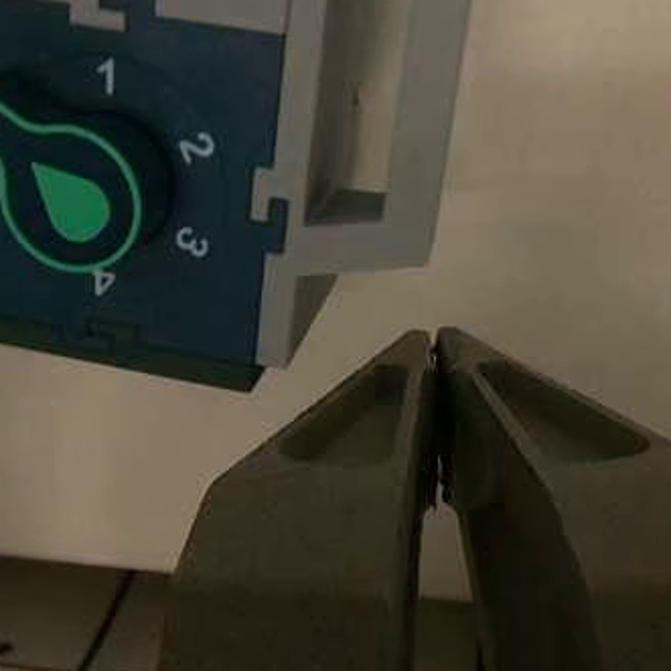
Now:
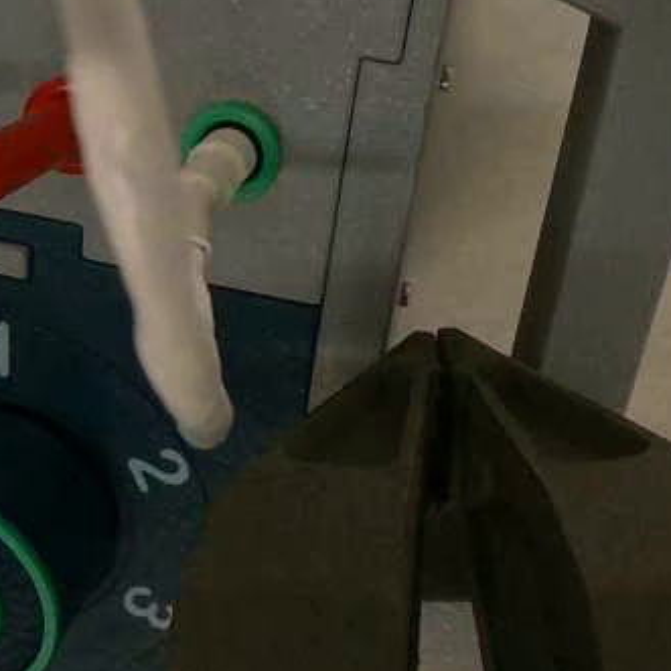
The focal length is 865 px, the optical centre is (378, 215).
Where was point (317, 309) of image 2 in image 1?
[283, 37]
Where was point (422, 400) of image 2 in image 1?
on the gripper
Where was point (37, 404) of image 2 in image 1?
[127, 110]
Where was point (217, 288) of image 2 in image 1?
[228, 29]
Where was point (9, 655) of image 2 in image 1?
[111, 239]
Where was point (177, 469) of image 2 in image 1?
[207, 145]
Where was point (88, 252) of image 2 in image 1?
[158, 13]
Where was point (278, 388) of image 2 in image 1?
[263, 88]
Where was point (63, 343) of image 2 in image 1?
[144, 69]
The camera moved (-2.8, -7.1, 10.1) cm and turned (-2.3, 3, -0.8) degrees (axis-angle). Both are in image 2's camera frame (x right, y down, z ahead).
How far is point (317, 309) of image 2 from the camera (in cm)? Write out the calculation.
In image 1: (283, 37)
Lens distortion: small
Corrected for the turn = (283, 37) rotated by (2.3, -3, 0.8) degrees = (239, -3)
Disparity in y = -3 - 309 = -312 px
Pixels from centre = -3 - 215 = -218 px
Depth = (focal length × move down - pixels from centre × move ahead) / disparity = (865 × (-7.1) - (-218) × 10.1) / (-312) = (-6141.5 - (-2201.8)) / (-312) = -3939.7 / (-312) = 12.6 cm
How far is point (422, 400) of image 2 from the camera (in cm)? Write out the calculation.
In image 1: it moves with the camera, so can't triangulate
Depth ≈ 10.8 cm
